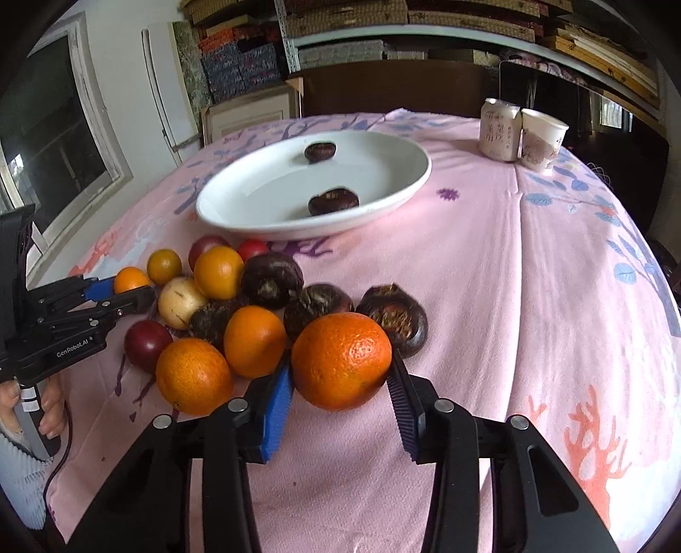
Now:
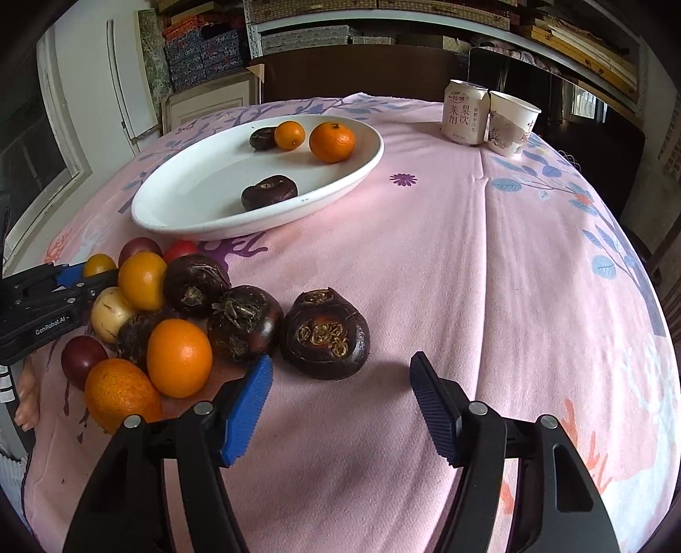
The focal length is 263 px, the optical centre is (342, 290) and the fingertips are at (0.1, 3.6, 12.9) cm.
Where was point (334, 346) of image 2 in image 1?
[401, 329]
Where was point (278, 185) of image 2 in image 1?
[343, 196]
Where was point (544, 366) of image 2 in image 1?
[570, 355]
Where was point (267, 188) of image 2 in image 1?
[332, 198]
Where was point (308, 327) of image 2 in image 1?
[379, 313]
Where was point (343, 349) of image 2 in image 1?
[407, 332]
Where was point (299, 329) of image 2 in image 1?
[371, 315]
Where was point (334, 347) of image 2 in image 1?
[400, 330]
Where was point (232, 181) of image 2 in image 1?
[292, 189]
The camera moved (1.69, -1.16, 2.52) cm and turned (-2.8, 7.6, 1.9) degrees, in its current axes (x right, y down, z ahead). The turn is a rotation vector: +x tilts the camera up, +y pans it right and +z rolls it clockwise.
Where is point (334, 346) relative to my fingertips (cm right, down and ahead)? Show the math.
In image 1: (401, 329)
Lens distortion: small
Corrected for the turn = (401, 329) rotated by (2.8, -7.6, -1.9) degrees = (366, 314)
Shift in x = 366 − 334 = 32 px
Pixels from centre = 366 − 342 = 24 px
Depth = (focal length × move right − pixels from centre × move ahead) / shift = (263 × 1.69 − 24 × 2.52) / 32 = (444.47 − 60.48) / 32 = 383.99 / 32 = 12.0 cm
Right of the camera = (x − centre x) × depth / focal length = (334 − 342) × 12.0 / 263 = -0.4 cm
Down from the camera = (y − centre y) × depth / focal length = (346 − 290) × 12.0 / 263 = 2.6 cm
Offset = (right, down, depth) − fingertips = (-0.4, 2.6, 12.0) − (0.1, 3.6, 12.9) = (-0.5, -1.0, -0.9) cm
Between the fingers? maybe
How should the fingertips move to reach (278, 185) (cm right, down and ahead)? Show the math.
In image 1: (343, 196)
Lens distortion: too large to triangulate
Depth ≈ 17.8 cm
Right of the camera ≈ -4.7 cm
Down from the camera ≈ -7.7 cm
Offset = (right, down, depth) − fingertips = (-4.7, -7.7, 17.8) − (0.1, 3.6, 12.9) = (-4.8, -11.3, 4.9) cm
Between the fingers? no
